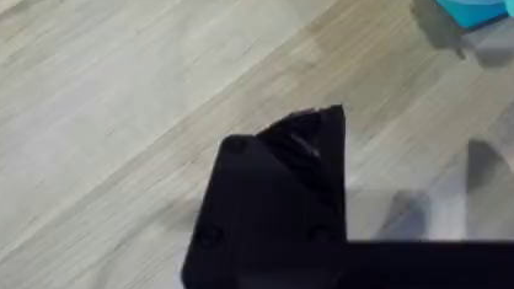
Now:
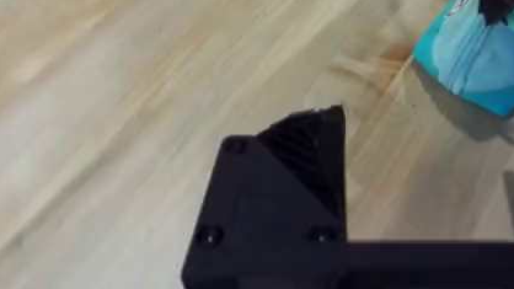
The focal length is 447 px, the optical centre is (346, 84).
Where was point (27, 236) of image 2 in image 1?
[33, 6]
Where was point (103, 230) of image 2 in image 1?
[99, 21]
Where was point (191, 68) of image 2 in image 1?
out of view
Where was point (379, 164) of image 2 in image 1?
[345, 36]
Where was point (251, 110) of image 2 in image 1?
out of view
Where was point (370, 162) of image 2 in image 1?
[338, 33]
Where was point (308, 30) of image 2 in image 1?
out of view
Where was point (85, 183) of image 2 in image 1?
out of view
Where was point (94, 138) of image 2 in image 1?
out of view
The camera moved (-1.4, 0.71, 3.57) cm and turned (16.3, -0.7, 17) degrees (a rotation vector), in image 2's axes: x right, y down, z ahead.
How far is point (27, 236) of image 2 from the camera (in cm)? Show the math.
In image 1: (33, 6)
Lens distortion: small
With the camera's turn undone = (33, 6) rotated by (-16.3, 0.7, -17) degrees = (44, 228)
Disparity in x = 44 - 27 = 17 px
Pixels from centre = 44 - 346 = -302 px
Depth = (focal length * move right - pixels from centre * move ahead) / disparity = (447 * (-1.4) - (-302) * 3.57) / 17 = (-625.8 - (-1078.14)) / 17 = 452.34 / 17 = 26.6 cm
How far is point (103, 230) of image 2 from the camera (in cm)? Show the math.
In image 1: (99, 21)
Lens distortion: small
With the camera's turn undone = (99, 21) rotated by (-16.3, 0.7, -17) degrees = (112, 223)
Disparity in x = 112 - 103 = 9 px, too small to triangulate
Depth ~ 26.9 cm
